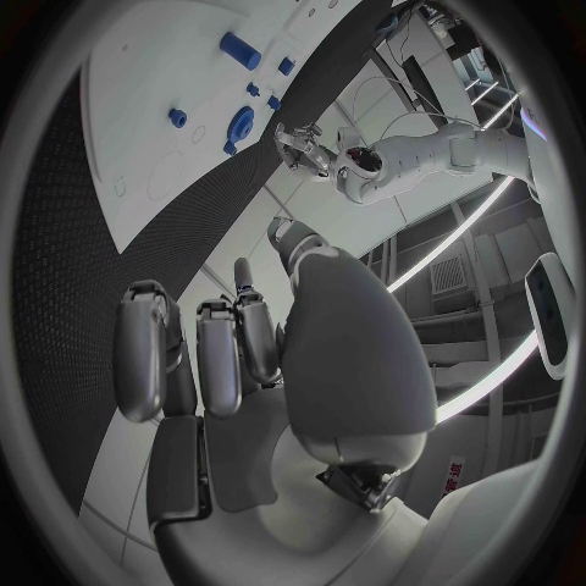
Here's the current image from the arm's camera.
> What distance separates the surface at (266, 281) from the camera? Tell me briefly.
Its depth is about 130.9cm.
> At what distance from the camera does the surface at (237, 233) appear? Tell me briefly.
It's roughly 115.7cm from the lens.
> Please determine how far apart the surface at (416, 214) and the surface at (266, 281) are. Tell me briefly.
Somewhere around 142.2cm.
> The surface at (270, 285) is how far from the camera? Tell me briefly.
That's 131.7cm.
